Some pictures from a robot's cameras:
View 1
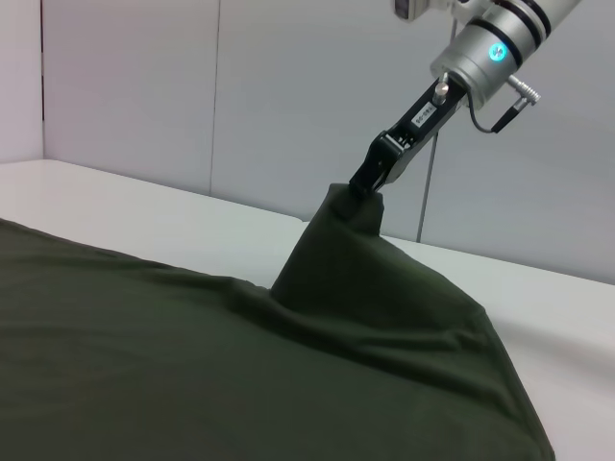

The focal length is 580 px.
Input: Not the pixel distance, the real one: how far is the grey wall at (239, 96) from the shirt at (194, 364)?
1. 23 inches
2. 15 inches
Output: 1.
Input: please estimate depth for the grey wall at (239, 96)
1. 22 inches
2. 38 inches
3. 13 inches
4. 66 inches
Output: 2.
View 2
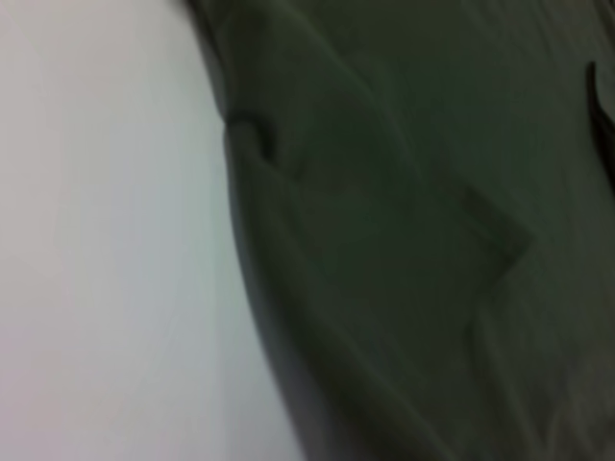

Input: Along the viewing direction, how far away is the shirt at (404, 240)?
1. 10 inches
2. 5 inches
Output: 1.
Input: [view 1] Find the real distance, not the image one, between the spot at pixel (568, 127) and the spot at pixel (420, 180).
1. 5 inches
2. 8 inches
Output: 2.
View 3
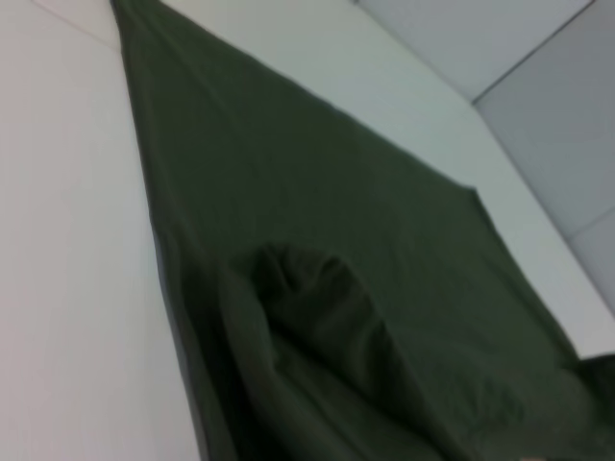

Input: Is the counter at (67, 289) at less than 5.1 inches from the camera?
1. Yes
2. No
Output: 2.
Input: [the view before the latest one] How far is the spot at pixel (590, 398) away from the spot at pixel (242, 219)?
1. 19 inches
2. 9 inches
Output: 2.
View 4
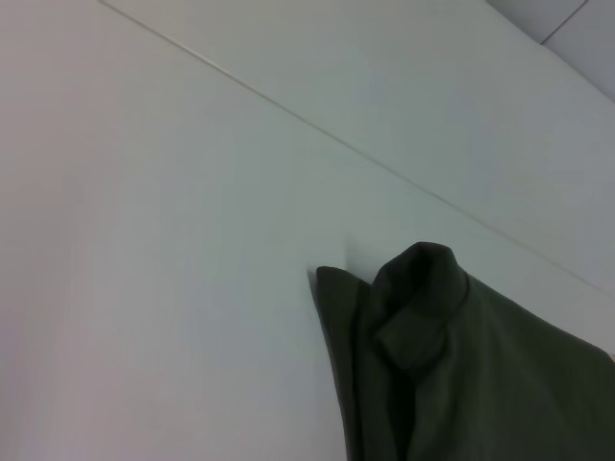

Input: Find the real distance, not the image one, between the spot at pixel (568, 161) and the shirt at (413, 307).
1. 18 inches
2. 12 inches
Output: 1.
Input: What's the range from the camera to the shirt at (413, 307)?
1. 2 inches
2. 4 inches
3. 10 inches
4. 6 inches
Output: 3.
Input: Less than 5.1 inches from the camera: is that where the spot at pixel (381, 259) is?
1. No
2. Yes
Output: 1.
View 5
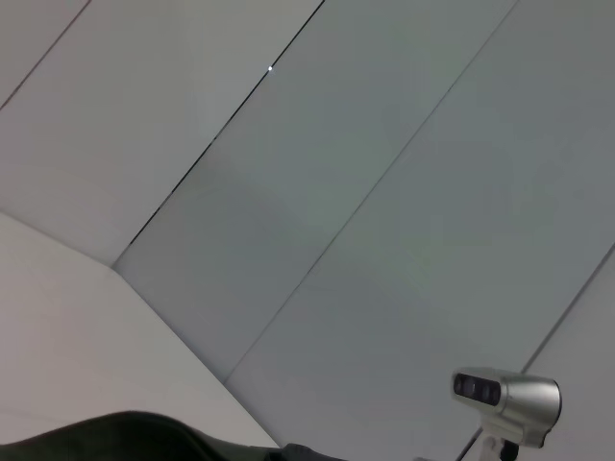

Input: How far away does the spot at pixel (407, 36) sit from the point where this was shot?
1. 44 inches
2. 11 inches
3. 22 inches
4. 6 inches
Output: 1.
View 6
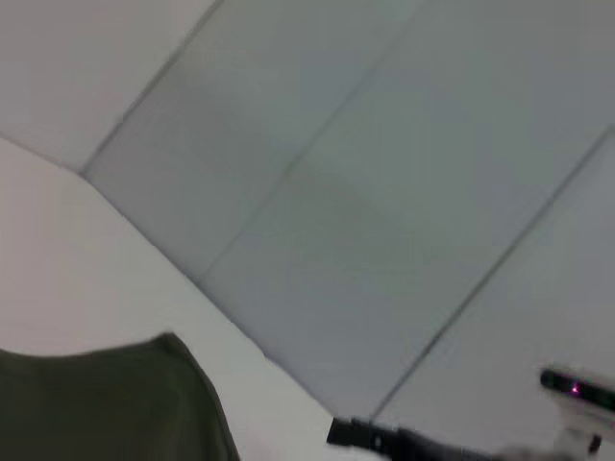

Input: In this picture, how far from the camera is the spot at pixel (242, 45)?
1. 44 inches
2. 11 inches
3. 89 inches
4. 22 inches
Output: 1.
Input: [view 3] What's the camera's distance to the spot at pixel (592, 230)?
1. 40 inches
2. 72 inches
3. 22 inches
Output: 1.
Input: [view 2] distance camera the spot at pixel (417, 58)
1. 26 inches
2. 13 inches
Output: 2.
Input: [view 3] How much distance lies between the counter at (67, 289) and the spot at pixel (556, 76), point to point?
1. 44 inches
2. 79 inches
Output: 1.
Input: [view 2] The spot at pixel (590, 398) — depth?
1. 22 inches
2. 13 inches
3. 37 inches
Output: 2.
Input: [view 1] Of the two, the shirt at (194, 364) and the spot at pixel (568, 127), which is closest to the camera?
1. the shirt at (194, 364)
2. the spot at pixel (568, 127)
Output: 1.
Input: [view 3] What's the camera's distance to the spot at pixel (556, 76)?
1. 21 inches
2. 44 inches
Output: 2.
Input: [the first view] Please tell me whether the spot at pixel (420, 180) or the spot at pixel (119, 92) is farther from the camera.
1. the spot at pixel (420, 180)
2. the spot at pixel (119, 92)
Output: 2.
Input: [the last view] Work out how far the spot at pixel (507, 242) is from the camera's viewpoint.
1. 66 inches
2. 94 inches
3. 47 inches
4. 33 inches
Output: 4.
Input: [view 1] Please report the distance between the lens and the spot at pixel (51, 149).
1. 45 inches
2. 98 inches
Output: 1.
